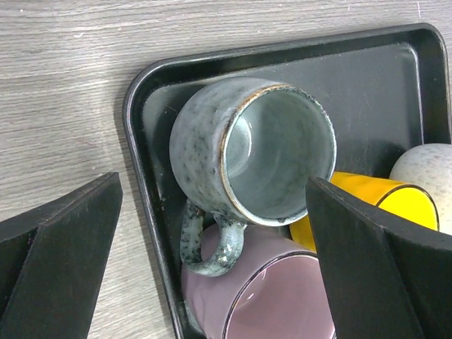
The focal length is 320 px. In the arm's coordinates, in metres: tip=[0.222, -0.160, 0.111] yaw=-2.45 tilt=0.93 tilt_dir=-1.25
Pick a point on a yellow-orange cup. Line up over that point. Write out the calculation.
Yellow-orange cup: pixel (403, 199)
Going straight down, the gripper lands at: (185, 171)
Gap right in the picture ≈ 0.156 m
Gap up in the picture ≈ -0.024 m
Picture right, in the arm's axes = (cos(yaw), sin(yaw)) = (cos(-2.45), sin(-2.45)) = (-0.770, -0.638)
Picture up, in the arm's axes = (-sin(yaw), cos(yaw)) = (0.638, -0.770)
Move = gap right · picture right + gap up · picture up = 0.156 · (-0.770, -0.638) + (-0.024) · (0.638, -0.770) = (-0.135, -0.081) m
Target = tip + move = (0.222, -0.160) + (-0.135, -0.081) = (0.087, -0.241) m
Distance to move = √((-0.135)² + (-0.081)²) = 0.157 m
Already lined up (within 0.02 m)? 0.157 ≥ 0.02, so no
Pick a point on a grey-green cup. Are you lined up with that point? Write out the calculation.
Grey-green cup: pixel (251, 138)
Going straight down, the gripper lands at: (185, 171)
Gap right in the picture ≈ 0.072 m
Gap up in the picture ≈ 0.018 m
Picture right, in the arm's axes = (cos(yaw), sin(yaw)) = (cos(-2.45), sin(-2.45)) = (-0.770, -0.638)
Picture up, in the arm's axes = (-sin(yaw), cos(yaw)) = (0.638, -0.770)
Move = gap right · picture right + gap up · picture up = 0.072 · (-0.770, -0.638) + 0.018 · (0.638, -0.770) = (-0.044, -0.060) m
Target = tip + move = (0.222, -0.160) + (-0.044, -0.060) = (0.178, -0.220) m
Distance to move = √((-0.044)² + (-0.060)²) = 0.074 m
Lined up (within 0.02 m)? 0.074 ≥ 0.02, so no
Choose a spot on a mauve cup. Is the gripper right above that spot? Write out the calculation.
Mauve cup: pixel (270, 297)
Going straight down, the gripper lands at: (185, 171)
Gap right in the picture ≈ 0.079 m
Gap up in the picture ≈ -0.103 m
Picture right, in the arm's axes = (cos(yaw), sin(yaw)) = (cos(-2.45), sin(-2.45)) = (-0.770, -0.638)
Picture up, in the arm's axes = (-sin(yaw), cos(yaw)) = (0.638, -0.770)
Move = gap right · picture right + gap up · picture up = 0.079 · (-0.770, -0.638) + (-0.103) · (0.638, -0.770) = (-0.127, 0.029) m
Target = tip + move = (0.222, -0.160) + (-0.127, 0.029) = (0.095, -0.131) m
Distance to move = √((-0.127)² + 0.029²) = 0.130 m
Lined up (within 0.02 m)? 0.130 ≥ 0.02, so no
